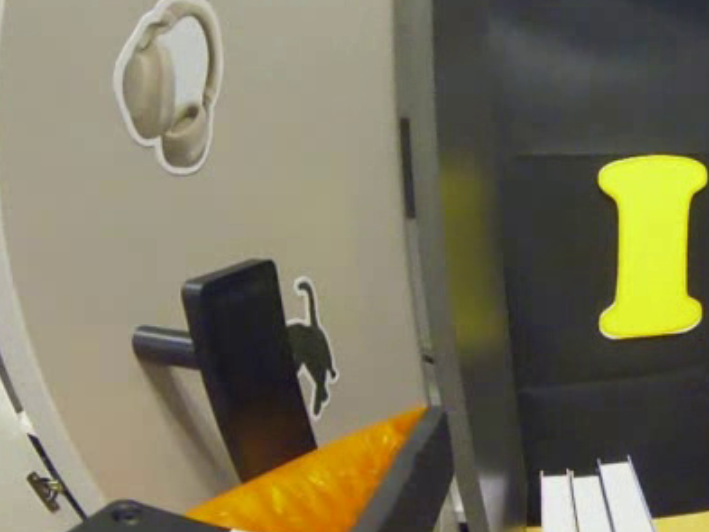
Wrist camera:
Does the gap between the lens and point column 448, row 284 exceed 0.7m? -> No.
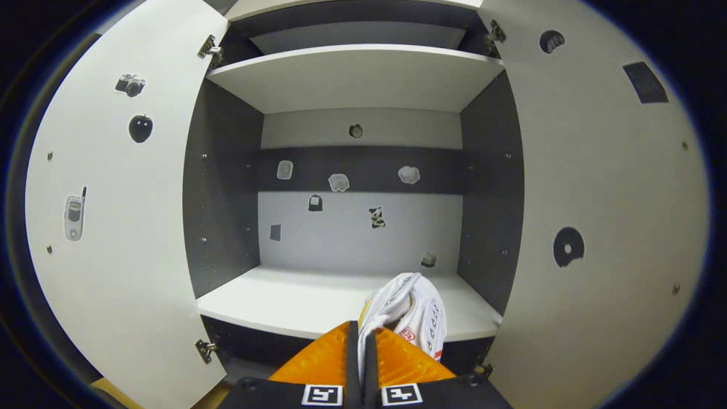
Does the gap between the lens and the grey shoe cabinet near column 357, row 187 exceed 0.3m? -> Yes.
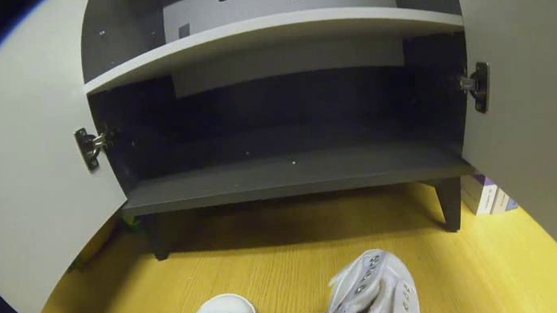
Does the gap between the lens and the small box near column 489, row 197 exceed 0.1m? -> Yes.
